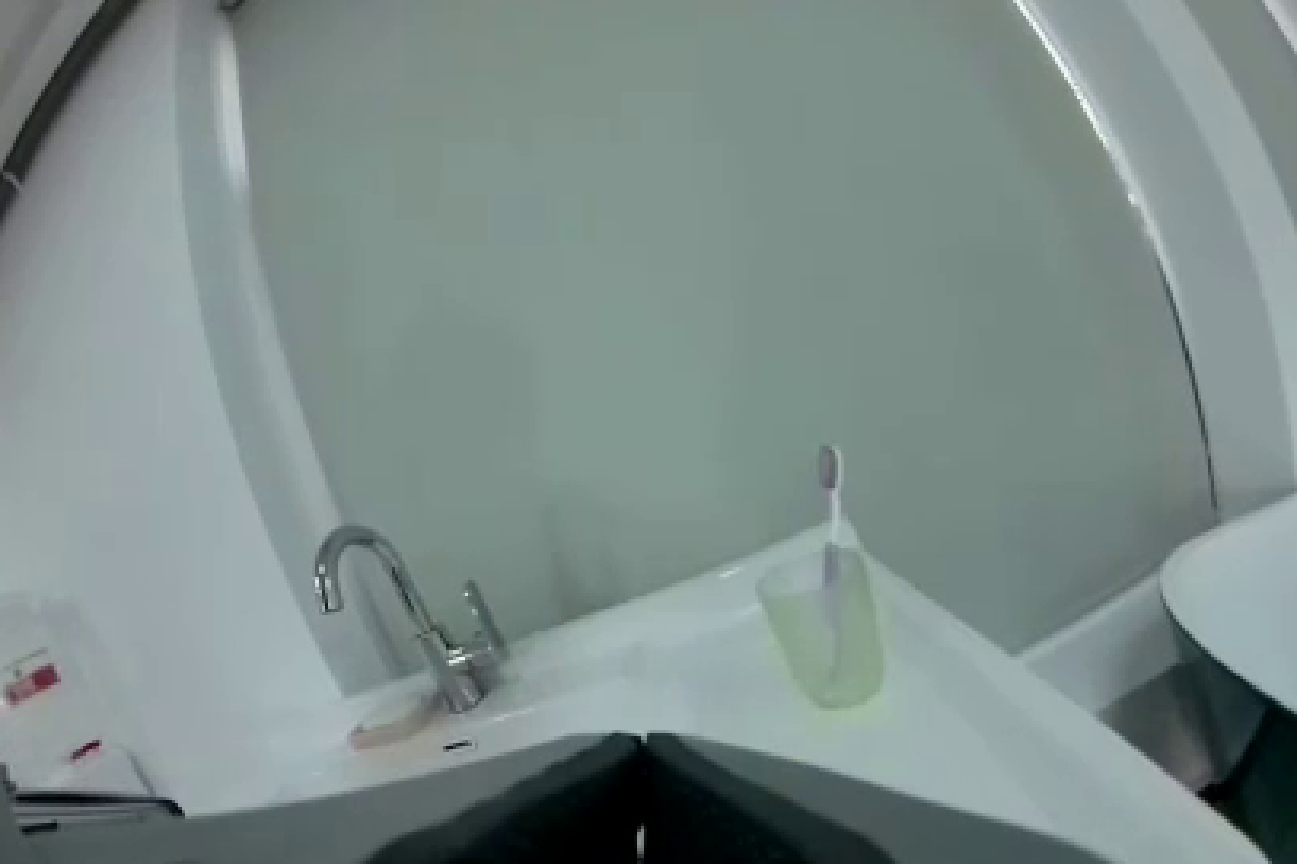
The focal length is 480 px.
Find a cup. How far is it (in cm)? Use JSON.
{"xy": [830, 636], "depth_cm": 30.8}
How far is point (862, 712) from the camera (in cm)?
30.0
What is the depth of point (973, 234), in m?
0.594
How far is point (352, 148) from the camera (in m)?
0.678
